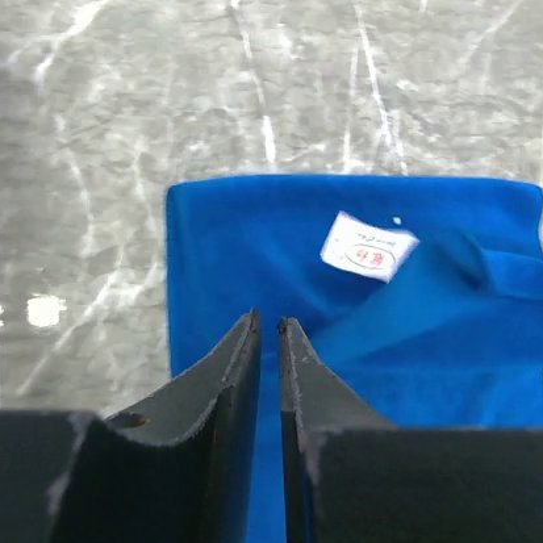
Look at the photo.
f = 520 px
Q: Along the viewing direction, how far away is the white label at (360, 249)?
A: 36 centimeters.
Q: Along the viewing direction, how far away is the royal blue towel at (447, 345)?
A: 37 centimeters.
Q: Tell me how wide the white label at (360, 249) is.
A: That'd be about 4 centimeters.
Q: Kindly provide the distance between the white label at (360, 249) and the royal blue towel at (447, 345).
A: Estimated: 9 centimeters.
